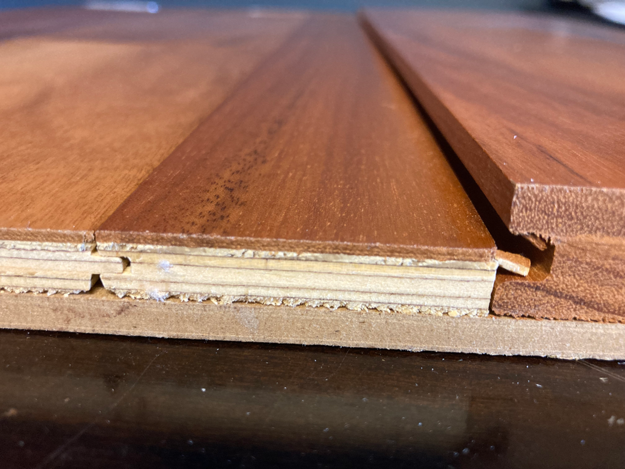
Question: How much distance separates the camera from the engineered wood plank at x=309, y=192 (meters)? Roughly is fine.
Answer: 0.11

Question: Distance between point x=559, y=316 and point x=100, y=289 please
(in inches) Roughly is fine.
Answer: 3

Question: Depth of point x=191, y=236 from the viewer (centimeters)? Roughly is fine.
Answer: 9

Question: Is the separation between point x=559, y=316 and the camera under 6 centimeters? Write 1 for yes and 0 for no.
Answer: 0

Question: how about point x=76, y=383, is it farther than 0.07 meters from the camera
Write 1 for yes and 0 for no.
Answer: 1

